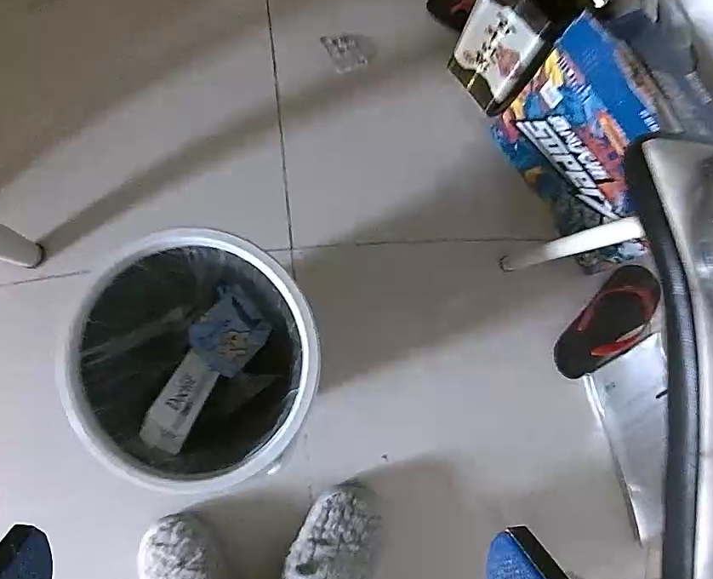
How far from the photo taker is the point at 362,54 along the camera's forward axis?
32.29 inches

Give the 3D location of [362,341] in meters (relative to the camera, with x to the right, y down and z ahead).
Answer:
(0.008, 0.073, 0.742)

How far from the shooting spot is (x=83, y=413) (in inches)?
17.11

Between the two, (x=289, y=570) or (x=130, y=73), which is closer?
(x=289, y=570)

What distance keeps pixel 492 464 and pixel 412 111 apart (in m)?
0.557

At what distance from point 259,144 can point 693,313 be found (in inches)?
24.92

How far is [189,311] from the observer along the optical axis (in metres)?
0.645

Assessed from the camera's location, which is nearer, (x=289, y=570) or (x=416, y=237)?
(x=289, y=570)

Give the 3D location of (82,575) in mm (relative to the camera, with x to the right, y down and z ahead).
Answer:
(-414, 431, 633)

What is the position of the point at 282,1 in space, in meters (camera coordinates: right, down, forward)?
(-0.108, -0.518, 0.825)

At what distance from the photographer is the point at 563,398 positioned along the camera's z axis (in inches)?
30.08

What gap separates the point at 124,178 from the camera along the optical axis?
0.743 meters

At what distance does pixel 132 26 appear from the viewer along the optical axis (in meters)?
0.791

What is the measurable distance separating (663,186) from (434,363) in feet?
1.495

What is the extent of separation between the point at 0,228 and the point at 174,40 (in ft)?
1.442

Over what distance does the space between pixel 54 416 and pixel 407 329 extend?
1.778ft

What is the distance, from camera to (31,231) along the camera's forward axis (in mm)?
714

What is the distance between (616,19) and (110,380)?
0.718m

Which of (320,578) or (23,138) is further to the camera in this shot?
(23,138)

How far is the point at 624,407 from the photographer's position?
75.5cm

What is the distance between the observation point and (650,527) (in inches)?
28.40
